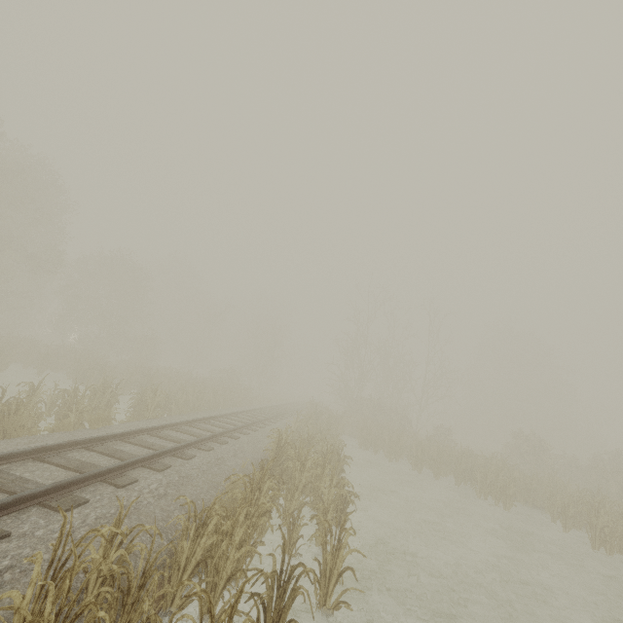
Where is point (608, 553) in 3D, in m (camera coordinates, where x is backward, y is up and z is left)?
(-10.86, -8.43, -10.37)

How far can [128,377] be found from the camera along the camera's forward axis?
19047 millimetres

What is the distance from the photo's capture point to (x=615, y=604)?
8.02m

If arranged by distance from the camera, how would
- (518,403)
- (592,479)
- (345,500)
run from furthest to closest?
(518,403) → (592,479) → (345,500)

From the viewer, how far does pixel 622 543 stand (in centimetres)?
1073

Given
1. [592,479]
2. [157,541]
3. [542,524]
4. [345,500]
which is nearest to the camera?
[157,541]

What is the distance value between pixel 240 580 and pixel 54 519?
119 inches

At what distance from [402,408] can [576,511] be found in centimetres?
1858

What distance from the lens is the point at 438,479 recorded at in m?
16.4

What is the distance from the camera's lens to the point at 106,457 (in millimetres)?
7117

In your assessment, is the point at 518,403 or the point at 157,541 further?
the point at 518,403

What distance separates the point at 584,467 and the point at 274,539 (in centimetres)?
2810

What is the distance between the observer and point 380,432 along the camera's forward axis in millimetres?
21203

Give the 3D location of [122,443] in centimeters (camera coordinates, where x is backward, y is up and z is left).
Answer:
(-827, -350, 503)

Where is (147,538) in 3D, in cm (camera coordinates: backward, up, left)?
(-477, -348, 251)

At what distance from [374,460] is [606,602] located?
1094 centimetres

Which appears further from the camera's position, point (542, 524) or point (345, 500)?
point (542, 524)

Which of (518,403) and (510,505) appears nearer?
(510,505)

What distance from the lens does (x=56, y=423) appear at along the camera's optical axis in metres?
8.77

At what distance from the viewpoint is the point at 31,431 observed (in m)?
7.97
